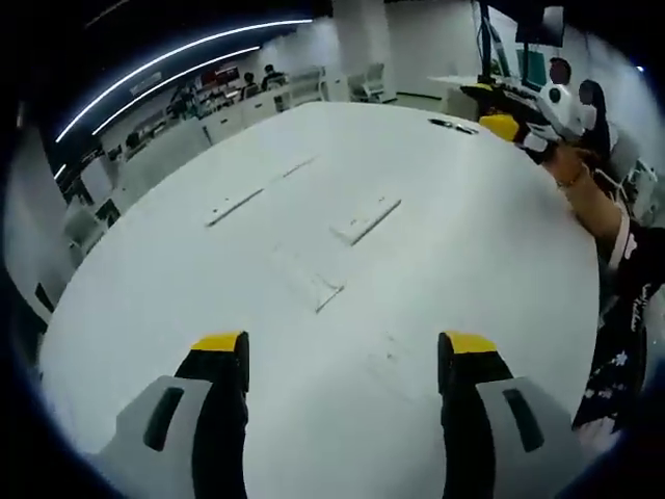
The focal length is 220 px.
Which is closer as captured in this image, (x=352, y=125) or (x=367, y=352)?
(x=367, y=352)

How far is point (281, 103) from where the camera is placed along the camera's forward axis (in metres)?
2.222

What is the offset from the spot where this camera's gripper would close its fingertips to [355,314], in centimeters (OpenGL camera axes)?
(1.6, -1.5, -7.4)

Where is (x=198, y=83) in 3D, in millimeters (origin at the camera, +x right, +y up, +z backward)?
(-2693, 3046, -2650)

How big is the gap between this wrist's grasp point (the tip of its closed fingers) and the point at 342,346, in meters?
0.067

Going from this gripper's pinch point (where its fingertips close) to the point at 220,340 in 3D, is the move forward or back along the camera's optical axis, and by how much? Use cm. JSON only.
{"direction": "back", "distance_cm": 3.5}

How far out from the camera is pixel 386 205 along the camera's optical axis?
0.299 metres

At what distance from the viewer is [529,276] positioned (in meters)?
0.178

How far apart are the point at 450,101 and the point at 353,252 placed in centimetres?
182.7

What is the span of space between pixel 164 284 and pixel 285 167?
0.339m

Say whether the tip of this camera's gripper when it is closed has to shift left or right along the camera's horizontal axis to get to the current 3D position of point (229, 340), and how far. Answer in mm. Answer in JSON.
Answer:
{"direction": "left", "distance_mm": 52}

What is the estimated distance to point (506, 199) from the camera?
0.879ft

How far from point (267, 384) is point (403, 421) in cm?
12.1

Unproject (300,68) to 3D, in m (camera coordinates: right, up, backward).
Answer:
(-0.916, 4.009, -3.756)

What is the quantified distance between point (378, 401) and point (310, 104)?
1284 mm

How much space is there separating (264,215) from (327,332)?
223mm

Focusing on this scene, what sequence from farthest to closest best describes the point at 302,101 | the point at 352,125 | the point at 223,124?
the point at 302,101 → the point at 223,124 → the point at 352,125

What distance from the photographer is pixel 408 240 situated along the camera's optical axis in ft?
0.816

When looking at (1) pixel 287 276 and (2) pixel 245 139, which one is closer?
(1) pixel 287 276

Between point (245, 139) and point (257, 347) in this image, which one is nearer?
point (257, 347)

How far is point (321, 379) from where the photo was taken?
6.31 inches

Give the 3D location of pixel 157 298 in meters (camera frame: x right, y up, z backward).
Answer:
(-0.296, -0.087, -0.254)

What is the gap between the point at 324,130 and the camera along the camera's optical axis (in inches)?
23.64

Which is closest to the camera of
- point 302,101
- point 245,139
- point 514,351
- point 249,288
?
point 514,351

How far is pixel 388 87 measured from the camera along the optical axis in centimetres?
334.7

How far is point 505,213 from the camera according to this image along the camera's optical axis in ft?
0.813

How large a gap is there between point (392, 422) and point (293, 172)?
43.8 centimetres
